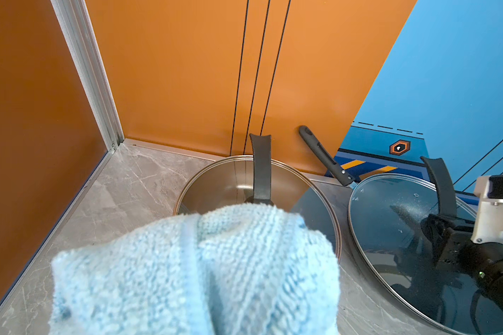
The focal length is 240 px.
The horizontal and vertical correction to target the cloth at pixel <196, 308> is 0.4 inches to the left and 1.2 inches up.
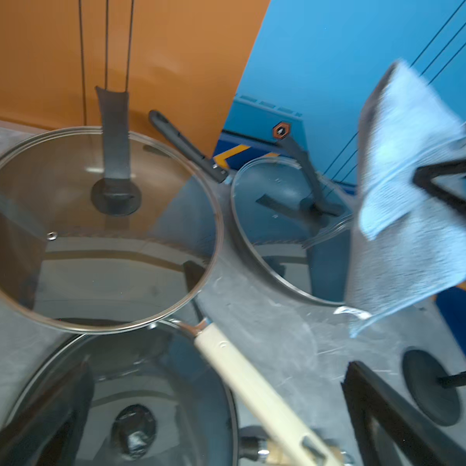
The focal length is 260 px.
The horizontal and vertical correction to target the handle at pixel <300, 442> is 3.0 inches to the right and 7.6 inches down.
